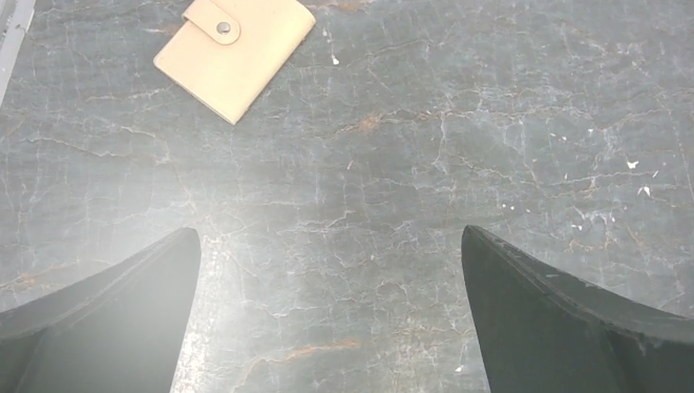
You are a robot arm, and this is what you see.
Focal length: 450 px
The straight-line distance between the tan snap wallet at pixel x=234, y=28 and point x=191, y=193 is 0.126 meters.
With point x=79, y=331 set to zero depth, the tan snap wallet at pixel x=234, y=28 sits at 0.250 meters.
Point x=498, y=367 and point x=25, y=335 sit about 0.104 meters from each other.
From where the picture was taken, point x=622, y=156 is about 0.390 meters away.
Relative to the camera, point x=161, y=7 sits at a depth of 0.342 meters.
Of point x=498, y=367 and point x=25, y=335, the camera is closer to point x=25, y=335.
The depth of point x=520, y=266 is 0.106 meters.
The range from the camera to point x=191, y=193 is 0.331 meters.
